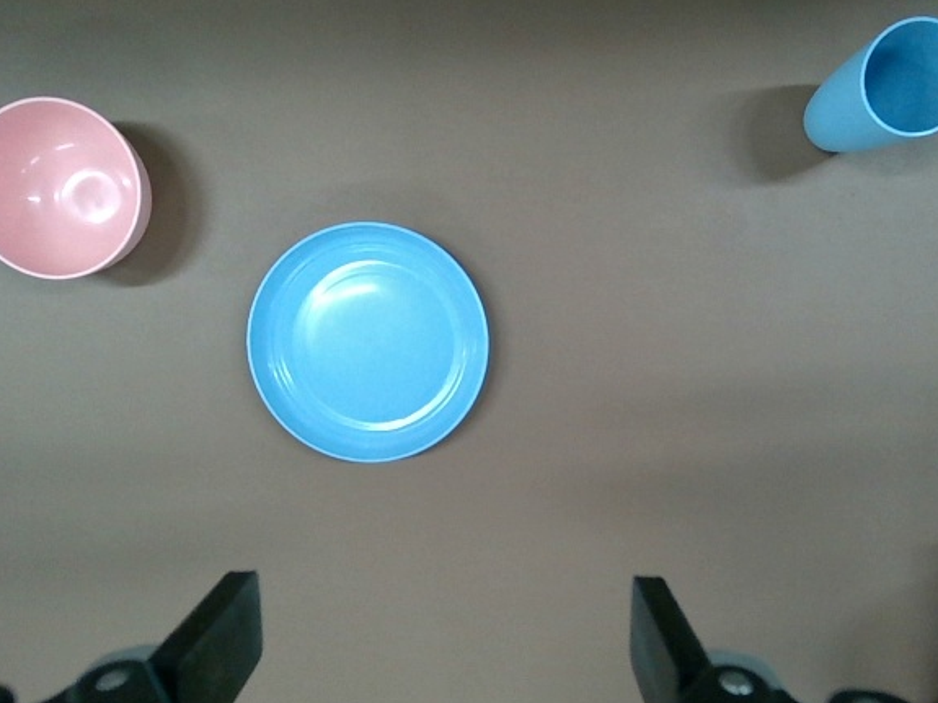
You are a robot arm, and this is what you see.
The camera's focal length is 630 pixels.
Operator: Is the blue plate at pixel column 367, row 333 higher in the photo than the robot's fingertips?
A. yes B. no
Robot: A.
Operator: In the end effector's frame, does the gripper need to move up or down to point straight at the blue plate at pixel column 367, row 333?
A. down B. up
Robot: B.
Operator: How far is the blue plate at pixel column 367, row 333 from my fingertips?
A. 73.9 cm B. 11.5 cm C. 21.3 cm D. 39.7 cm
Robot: D.
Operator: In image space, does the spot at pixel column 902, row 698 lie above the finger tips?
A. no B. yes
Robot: A.
